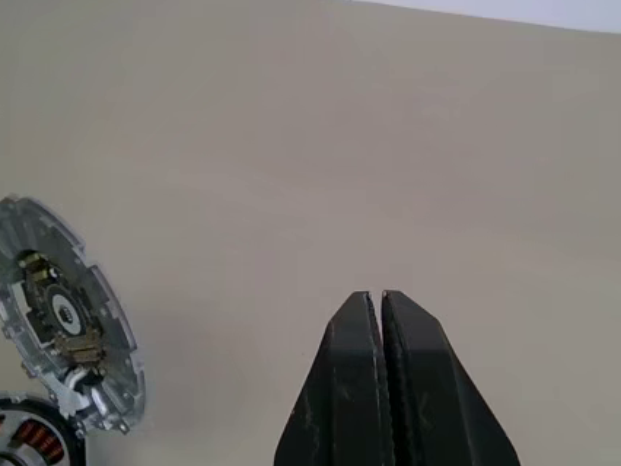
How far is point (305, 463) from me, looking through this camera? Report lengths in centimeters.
approx. 6.7 centimeters
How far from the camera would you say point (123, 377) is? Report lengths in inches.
approx. 7.4 inches
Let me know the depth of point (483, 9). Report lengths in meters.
approx. 0.596 meters
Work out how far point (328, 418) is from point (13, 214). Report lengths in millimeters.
approx. 156 millimeters
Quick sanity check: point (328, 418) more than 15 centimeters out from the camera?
no
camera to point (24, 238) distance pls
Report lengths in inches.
approx. 7.6 inches
